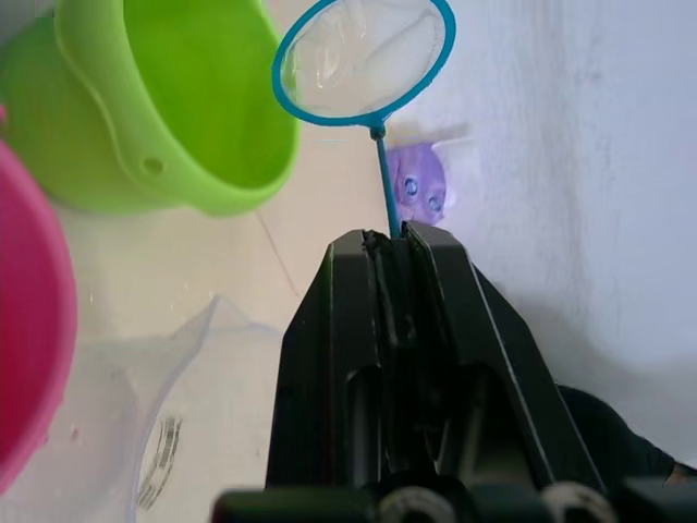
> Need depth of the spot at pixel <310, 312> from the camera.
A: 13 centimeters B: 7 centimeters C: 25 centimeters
B
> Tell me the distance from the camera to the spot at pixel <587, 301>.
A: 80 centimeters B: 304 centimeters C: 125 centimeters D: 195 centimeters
A
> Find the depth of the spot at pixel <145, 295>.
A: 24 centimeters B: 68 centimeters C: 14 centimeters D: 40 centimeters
A
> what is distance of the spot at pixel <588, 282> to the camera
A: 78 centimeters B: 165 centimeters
A
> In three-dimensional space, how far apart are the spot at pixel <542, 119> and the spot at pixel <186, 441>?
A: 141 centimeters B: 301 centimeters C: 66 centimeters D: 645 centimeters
C
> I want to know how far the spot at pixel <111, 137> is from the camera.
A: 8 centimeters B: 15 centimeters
B
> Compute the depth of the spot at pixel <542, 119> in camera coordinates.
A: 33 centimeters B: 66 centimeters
B
